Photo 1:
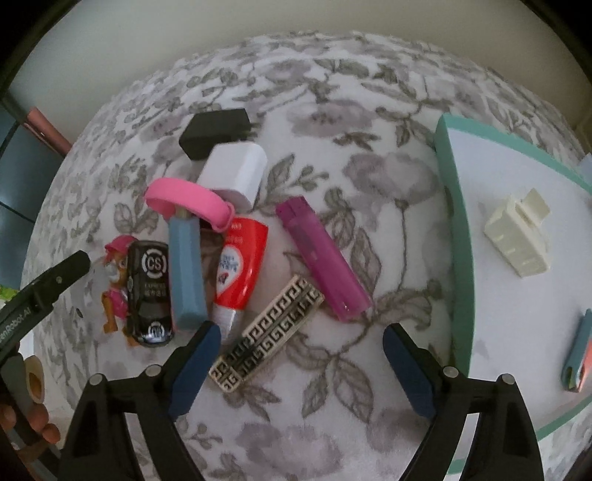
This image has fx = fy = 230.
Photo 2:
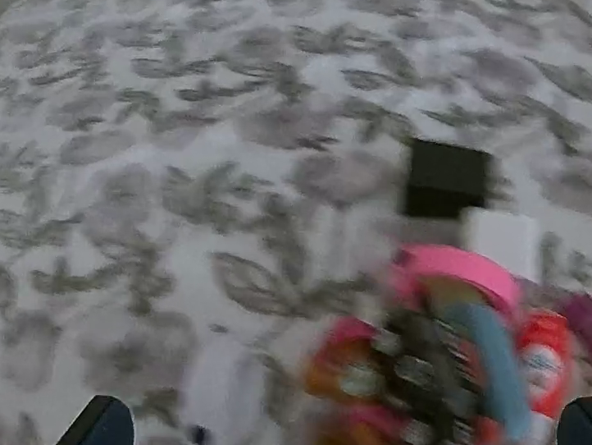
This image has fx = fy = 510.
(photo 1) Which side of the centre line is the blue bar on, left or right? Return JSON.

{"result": "left"}

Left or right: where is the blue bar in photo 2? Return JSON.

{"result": "right"}

